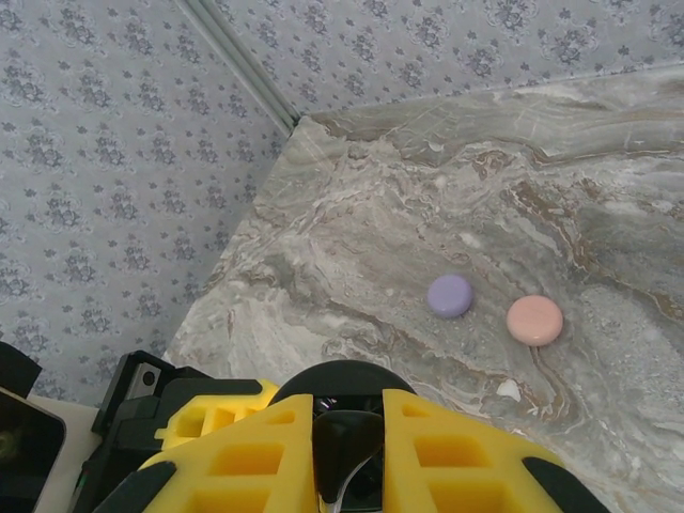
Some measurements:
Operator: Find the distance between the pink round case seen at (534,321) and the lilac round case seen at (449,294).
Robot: 9.1 centimetres.
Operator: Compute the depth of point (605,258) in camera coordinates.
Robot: 40.4 centimetres.
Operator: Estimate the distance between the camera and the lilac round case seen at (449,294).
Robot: 45.0 centimetres.
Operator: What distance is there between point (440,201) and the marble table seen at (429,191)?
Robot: 2.7 centimetres.
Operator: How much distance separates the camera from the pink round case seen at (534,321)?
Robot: 38.9 centimetres.
